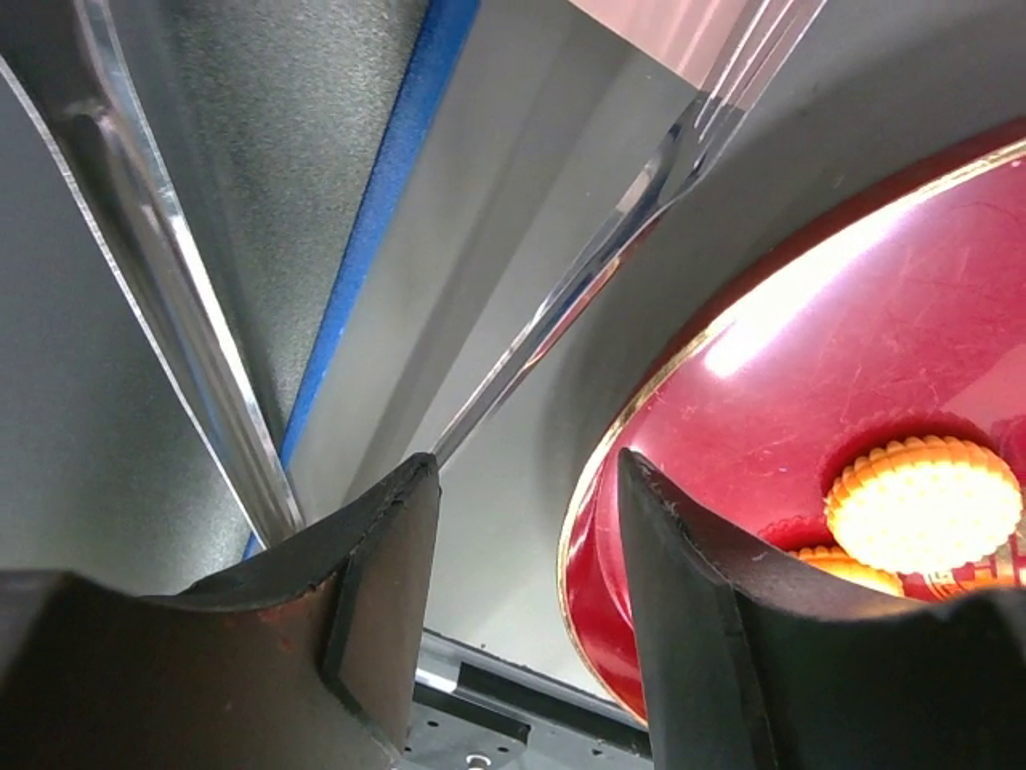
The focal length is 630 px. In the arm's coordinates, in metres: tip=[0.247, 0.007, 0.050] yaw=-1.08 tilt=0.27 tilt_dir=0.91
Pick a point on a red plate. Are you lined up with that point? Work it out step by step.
Red plate: at (874, 332)
Spot straight below the gripper: (540, 376)
Error right in the picture ≈ 0.083 m
Error up in the picture ≈ 0.022 m
Picture right, in the arm's axes = (cos(yaw), sin(yaw)) = (cos(-1.08), sin(-1.08)) = (0.471, -0.882)
Picture up, in the arm's axes = (-sin(yaw), cos(yaw)) = (0.882, 0.471)
Move = error right · picture right + error up · picture up = 0.083 · (0.471, -0.882) + 0.022 · (0.882, 0.471) = (0.058, -0.063) m
New position = tip + move = (0.247, 0.007) + (0.058, -0.063) = (0.305, -0.056) m
Distance to move = √(0.058² + (-0.063)²) = 0.086 m
Lined up (within 0.02 m)? 0.086 ≥ 0.02, so no
